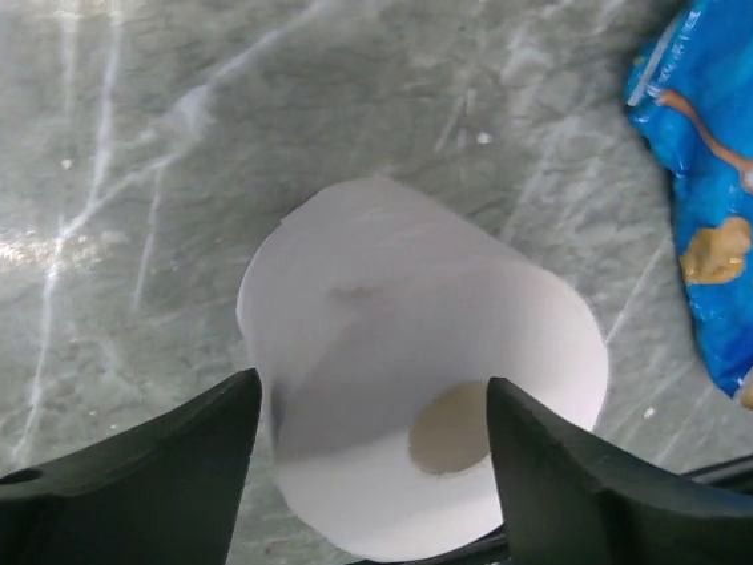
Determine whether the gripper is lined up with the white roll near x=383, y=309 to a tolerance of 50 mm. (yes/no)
Yes.
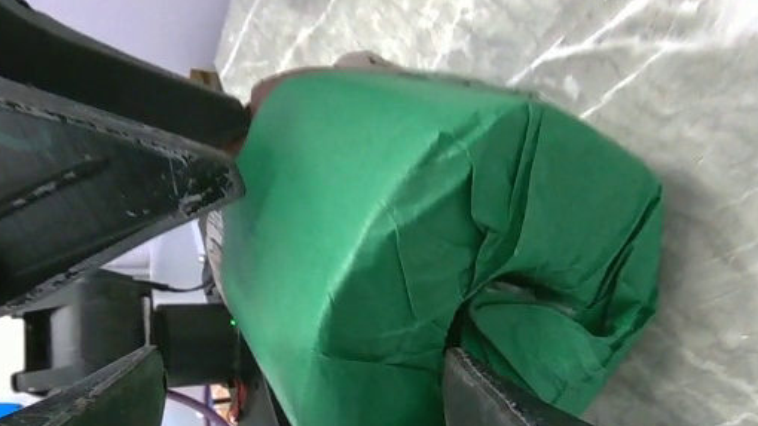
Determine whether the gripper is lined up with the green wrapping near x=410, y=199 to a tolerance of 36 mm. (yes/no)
No.
